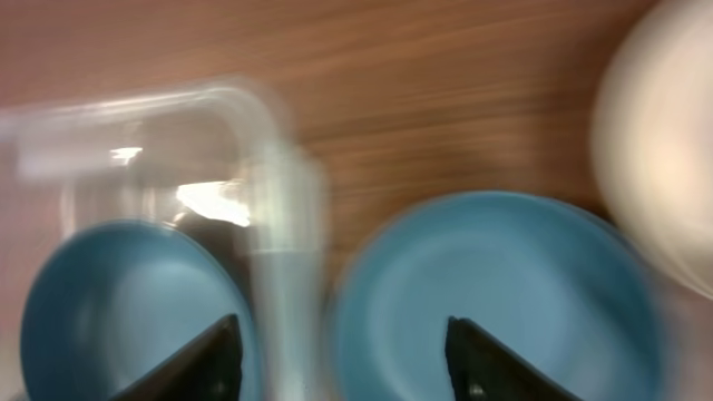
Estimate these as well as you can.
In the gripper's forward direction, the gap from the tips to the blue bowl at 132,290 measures 17.8 centimeters.
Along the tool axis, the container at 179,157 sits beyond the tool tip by 22.4 centimeters.
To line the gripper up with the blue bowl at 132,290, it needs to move 19.4 centimeters to the left.
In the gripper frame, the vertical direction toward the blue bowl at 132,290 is down.
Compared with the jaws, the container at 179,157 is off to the left.
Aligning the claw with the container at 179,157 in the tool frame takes 15.1 centimeters to the left and 2.5 centimeters down.
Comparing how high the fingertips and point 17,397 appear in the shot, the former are higher.
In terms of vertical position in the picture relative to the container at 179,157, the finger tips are further down.
